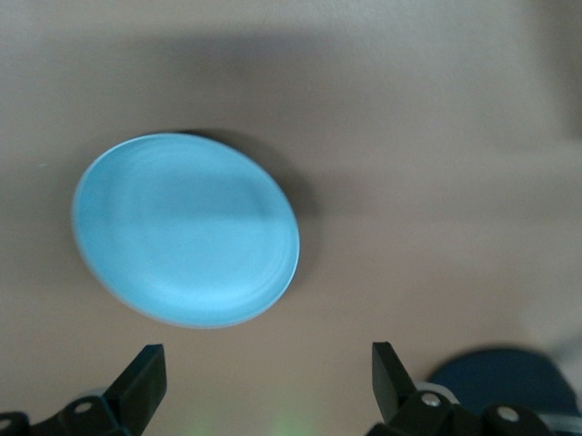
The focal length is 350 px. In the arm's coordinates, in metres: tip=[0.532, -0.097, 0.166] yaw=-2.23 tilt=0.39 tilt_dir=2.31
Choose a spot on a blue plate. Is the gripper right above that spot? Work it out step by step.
Blue plate: pixel (185, 229)
Where the gripper would land: (292, 193)
Offset right in the picture ≈ -0.103 m
Offset up in the picture ≈ -0.040 m
Picture right, in the arm's axes = (cos(yaw), sin(yaw)) = (cos(-2.23), sin(-2.23)) = (-0.612, -0.790)
Picture up, in the arm's axes = (-sin(yaw), cos(yaw)) = (0.790, -0.612)
Move = offset right × picture right + offset up × picture up = -0.103 × (-0.612, -0.790) + (-0.040) × (0.790, -0.612) = (0.031, 0.106) m
Target = tip + move = (0.532, -0.097) + (0.031, 0.106) = (0.563, 0.009) m
Distance to move = √(0.031² + 0.106²) = 0.110 m
Lined up (within 0.02 m)? 0.110 ≥ 0.02, so no
